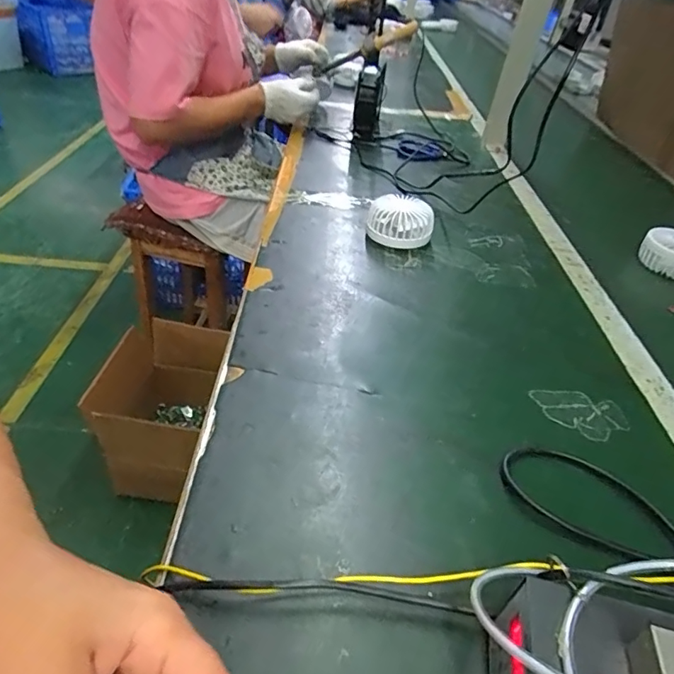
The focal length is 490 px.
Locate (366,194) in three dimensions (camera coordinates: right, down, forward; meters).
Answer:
(0.046, -0.225, 0.769)

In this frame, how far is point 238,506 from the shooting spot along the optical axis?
34.8 centimetres

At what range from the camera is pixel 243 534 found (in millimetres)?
330

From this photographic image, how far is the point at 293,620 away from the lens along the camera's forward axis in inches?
11.58

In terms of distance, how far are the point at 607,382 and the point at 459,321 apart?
0.156 meters

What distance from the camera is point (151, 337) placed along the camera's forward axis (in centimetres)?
114.0

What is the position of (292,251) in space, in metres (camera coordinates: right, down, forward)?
(-0.057, -0.108, 0.618)

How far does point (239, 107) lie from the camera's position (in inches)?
35.53

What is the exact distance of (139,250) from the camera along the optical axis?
0.988 m

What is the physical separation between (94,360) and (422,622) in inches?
51.22

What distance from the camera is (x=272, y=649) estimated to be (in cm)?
27.8

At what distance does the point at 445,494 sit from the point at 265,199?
2.492ft

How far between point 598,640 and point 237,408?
0.288 meters

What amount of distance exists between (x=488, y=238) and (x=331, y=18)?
180.1 cm

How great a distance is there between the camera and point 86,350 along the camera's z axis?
138.5 centimetres

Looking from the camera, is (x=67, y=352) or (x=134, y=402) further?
(x=67, y=352)

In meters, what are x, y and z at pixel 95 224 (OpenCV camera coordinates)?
(-0.943, -0.438, 1.911)

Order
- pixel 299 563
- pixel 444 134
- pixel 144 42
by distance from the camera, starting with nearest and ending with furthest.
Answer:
pixel 299 563, pixel 144 42, pixel 444 134

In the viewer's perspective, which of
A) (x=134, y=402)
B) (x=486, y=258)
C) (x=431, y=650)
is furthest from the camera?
(x=134, y=402)

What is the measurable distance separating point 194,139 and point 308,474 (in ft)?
2.430

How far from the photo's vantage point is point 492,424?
42.6 centimetres

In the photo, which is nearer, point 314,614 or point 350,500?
point 314,614
